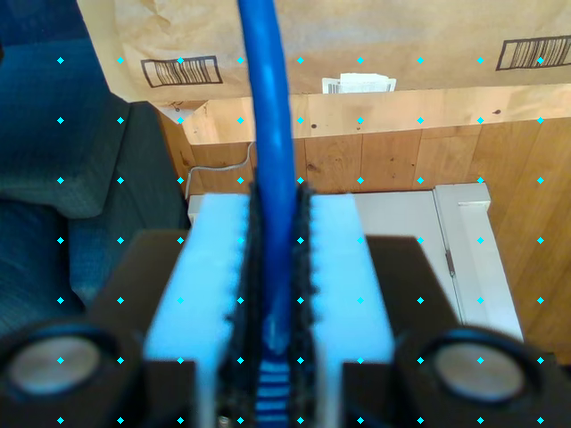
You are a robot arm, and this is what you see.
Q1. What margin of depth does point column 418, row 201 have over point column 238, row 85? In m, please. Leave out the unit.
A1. 1.54

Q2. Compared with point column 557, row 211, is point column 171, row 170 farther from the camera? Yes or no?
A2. No.

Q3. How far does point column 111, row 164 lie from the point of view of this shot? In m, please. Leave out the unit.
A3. 1.23

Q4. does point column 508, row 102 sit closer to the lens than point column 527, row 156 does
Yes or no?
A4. Yes.

